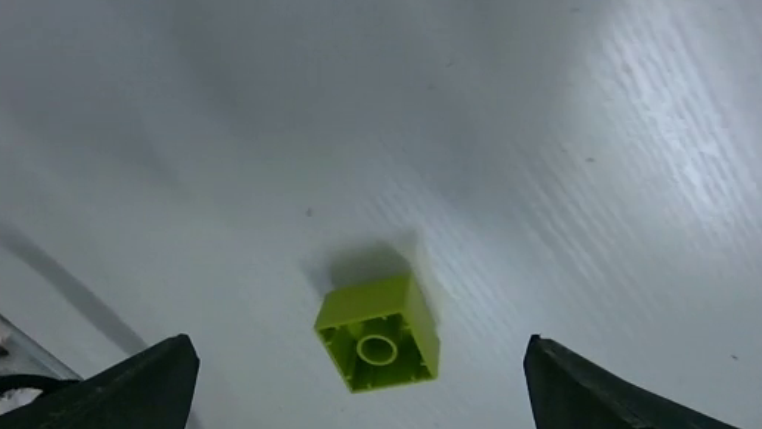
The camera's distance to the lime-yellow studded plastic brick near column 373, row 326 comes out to 7 inches.
